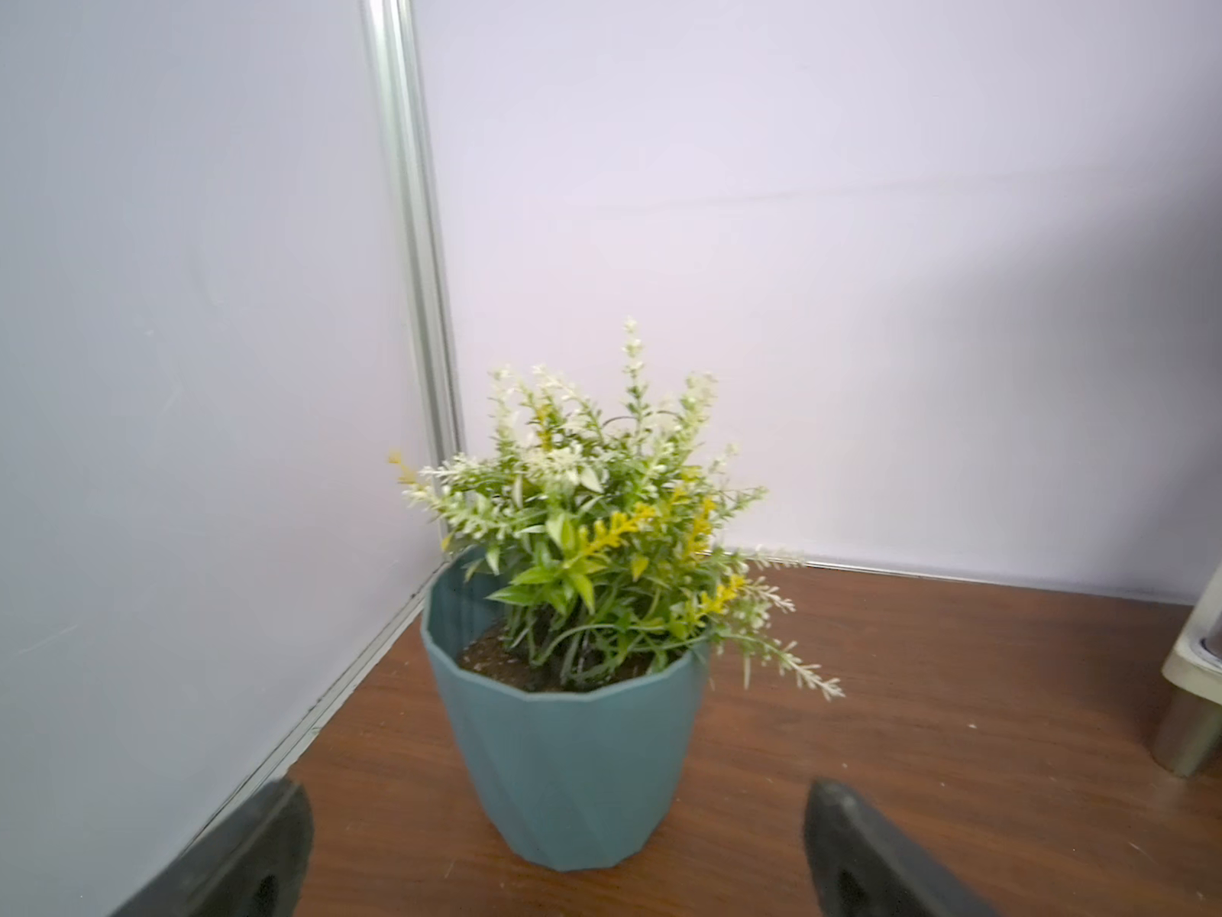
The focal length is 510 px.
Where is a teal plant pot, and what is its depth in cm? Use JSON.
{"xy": [569, 763], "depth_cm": 20.2}
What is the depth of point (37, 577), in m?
0.231
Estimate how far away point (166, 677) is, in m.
0.289
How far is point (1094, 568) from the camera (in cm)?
42.0
